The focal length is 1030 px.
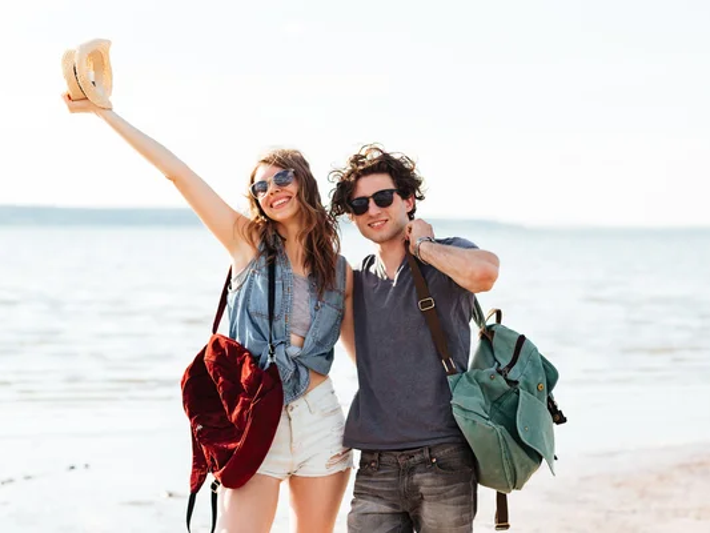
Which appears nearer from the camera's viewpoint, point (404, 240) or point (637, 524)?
point (404, 240)

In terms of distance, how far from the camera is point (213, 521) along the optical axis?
406cm

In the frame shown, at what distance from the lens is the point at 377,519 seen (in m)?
3.94

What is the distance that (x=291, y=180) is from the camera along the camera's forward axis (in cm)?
415

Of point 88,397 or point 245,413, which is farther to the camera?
point 88,397

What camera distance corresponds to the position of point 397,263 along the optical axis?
4.15m

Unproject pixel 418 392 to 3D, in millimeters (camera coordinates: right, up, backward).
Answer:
(243, -479, -3926)

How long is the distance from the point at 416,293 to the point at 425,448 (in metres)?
0.59

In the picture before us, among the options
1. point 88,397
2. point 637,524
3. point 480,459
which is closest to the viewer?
point 480,459

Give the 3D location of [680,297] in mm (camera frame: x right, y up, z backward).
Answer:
(8779, -846, -27845)

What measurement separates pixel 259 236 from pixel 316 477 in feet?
3.26

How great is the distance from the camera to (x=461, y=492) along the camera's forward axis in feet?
12.7

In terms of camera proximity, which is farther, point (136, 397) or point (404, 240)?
point (136, 397)

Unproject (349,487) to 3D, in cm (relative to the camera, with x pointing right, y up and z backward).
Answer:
(-4, -153, -715)

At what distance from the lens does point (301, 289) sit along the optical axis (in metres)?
4.17

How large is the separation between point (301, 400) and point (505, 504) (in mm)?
933

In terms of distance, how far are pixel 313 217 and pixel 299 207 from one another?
3.1 inches

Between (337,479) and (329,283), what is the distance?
784 mm

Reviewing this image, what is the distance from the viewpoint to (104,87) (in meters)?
4.22

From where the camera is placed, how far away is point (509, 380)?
4.00m

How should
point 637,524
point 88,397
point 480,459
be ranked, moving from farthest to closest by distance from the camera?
point 88,397 → point 637,524 → point 480,459

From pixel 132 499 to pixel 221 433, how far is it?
3.42 m

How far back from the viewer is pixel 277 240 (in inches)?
166
